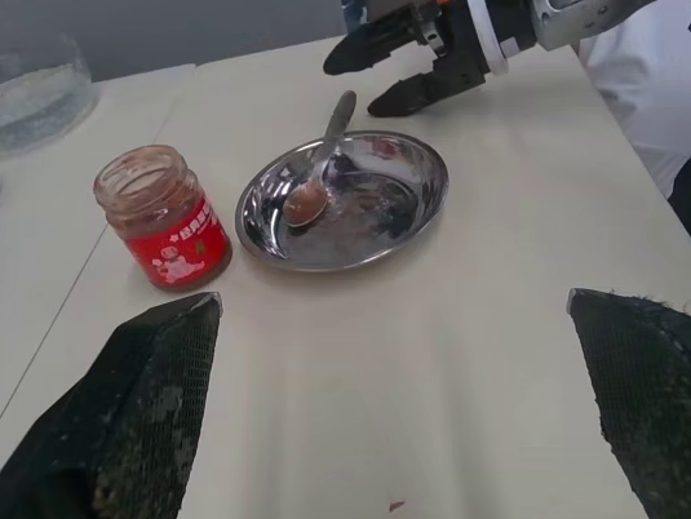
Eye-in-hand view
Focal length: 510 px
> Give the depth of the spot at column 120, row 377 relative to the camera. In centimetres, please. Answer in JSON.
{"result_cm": 6.6}
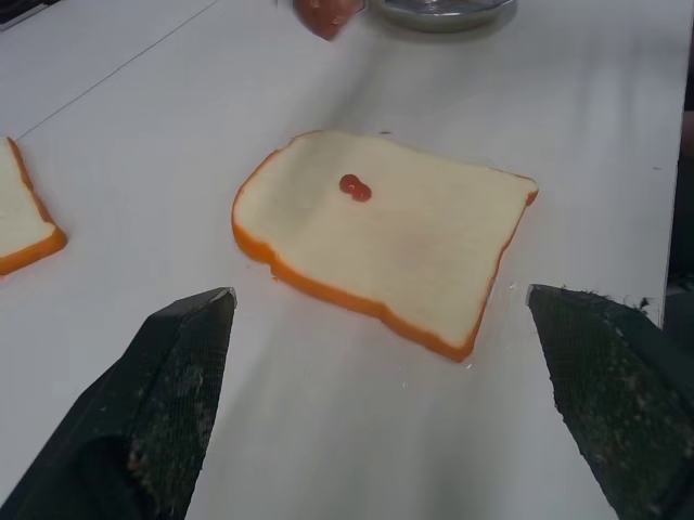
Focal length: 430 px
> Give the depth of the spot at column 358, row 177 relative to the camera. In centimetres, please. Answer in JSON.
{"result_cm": 23.2}
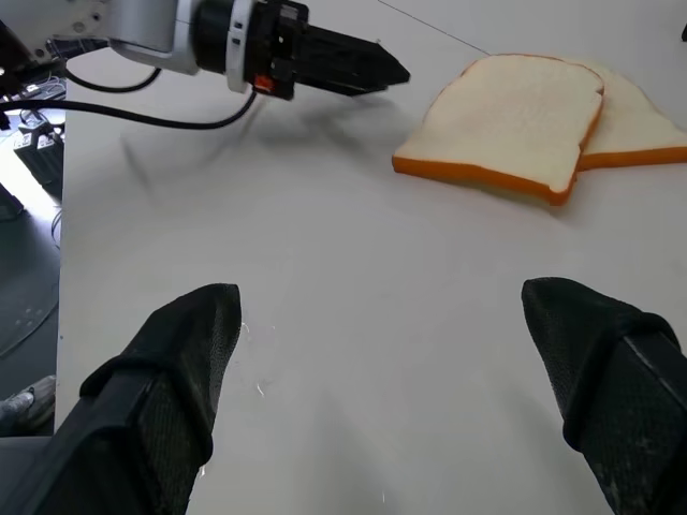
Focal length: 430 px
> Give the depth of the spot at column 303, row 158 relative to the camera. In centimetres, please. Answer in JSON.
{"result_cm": 30.9}
